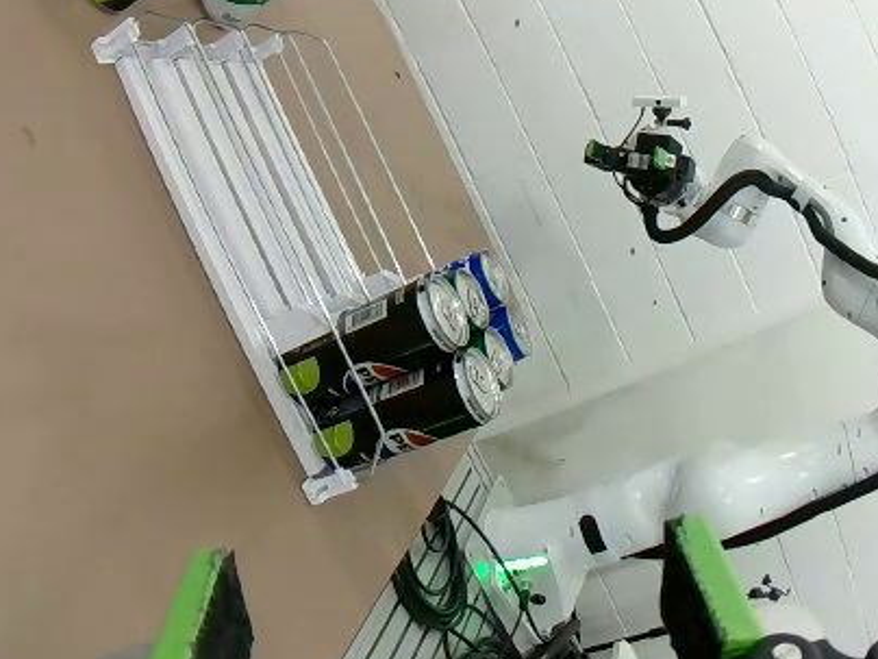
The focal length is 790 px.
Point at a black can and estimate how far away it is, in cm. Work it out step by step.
Position in the image: (446, 399)
Opposite edges: (318, 449), (496, 378)
Size in the image = sqrt((496 - 318)**2 + (449 - 378)**2) = 192 px
Real size ~ 14.0 cm
Depth = focal length * real size / size in the image = 790 * 14.0 / 192 = 57.6 cm
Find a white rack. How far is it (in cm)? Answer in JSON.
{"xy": [277, 257], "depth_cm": 62.6}
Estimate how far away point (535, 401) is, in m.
2.323
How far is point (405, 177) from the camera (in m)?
0.967
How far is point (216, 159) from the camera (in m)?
0.593
